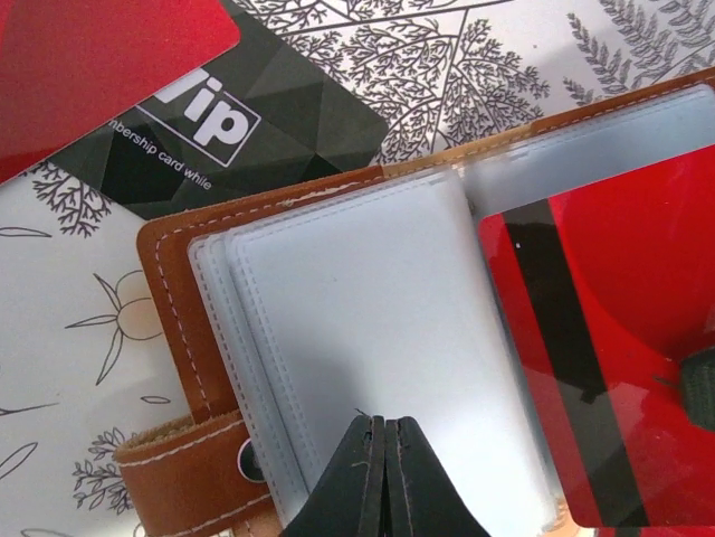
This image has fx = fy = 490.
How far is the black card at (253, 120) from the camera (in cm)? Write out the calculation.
Real size: about 5.4 cm
Edge pixels: (146, 217), (315, 66)
Size in pixels = sqrt((315 - 146)^2 + (217 - 66)^2) = 227 px
Distance from the camera = focal length * real size / size in pixels = 490 * 5.4 / 227 = 11.7 cm
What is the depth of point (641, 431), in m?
0.11
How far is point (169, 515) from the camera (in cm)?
9.4
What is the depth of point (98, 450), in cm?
10.0
